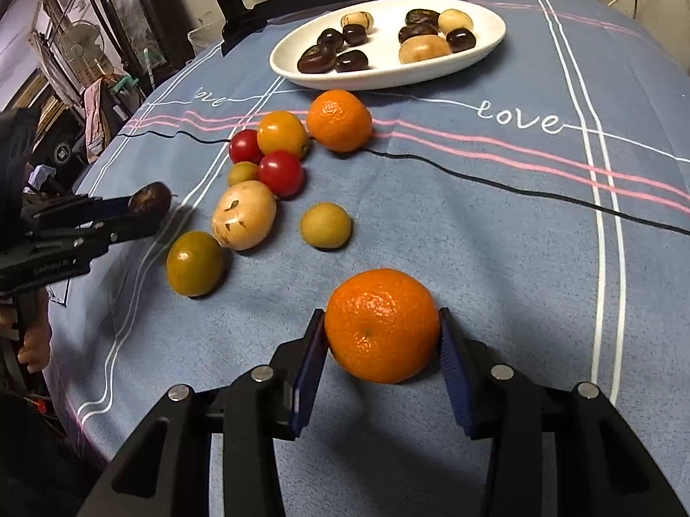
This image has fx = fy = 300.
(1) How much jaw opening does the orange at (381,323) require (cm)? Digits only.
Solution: 4.1
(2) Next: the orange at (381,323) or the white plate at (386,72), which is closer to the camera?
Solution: orange
